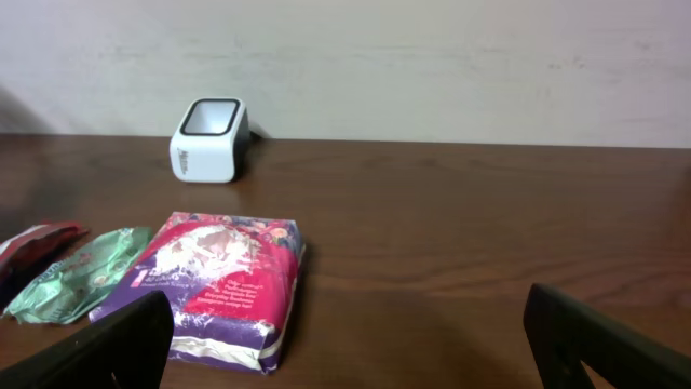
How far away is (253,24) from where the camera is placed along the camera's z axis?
1.726 feet

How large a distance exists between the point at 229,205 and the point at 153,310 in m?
0.365

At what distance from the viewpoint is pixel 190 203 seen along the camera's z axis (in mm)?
446

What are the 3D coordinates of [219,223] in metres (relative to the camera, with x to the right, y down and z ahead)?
(-0.107, 0.026, 0.307)

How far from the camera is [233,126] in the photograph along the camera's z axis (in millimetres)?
478

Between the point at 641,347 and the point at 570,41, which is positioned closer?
the point at 641,347

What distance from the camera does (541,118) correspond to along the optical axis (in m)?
0.563

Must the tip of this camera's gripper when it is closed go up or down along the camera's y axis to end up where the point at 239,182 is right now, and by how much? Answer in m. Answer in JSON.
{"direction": "up", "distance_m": 0.050}

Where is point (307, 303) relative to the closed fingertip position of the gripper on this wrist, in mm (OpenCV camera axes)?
(-31, 62, 213)

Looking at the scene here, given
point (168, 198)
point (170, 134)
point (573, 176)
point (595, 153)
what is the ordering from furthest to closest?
1. point (170, 134)
2. point (595, 153)
3. point (573, 176)
4. point (168, 198)

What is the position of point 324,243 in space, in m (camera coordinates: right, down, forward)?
(-0.019, 0.054, 0.375)

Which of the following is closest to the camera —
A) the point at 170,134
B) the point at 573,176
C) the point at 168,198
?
the point at 168,198

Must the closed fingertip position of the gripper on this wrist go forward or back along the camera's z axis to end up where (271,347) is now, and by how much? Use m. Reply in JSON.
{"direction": "forward", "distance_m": 0.136}

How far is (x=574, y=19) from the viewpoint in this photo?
1.600ft

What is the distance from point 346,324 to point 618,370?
239 mm

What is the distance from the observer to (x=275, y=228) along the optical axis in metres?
0.308

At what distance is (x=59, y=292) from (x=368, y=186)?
1.118 feet

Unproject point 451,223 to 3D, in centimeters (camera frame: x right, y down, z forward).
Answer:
(12.7, 3.5, 40.5)

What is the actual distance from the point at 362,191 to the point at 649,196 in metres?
0.372

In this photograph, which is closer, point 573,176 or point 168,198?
point 168,198

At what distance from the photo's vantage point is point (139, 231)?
32.8 centimetres

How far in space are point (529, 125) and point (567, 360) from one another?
571 mm

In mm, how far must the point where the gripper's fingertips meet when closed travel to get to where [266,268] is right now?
178

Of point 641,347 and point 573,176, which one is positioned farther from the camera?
point 573,176

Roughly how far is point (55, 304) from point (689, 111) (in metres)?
0.837

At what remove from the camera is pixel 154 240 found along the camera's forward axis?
29.4 centimetres

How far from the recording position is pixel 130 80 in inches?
23.12
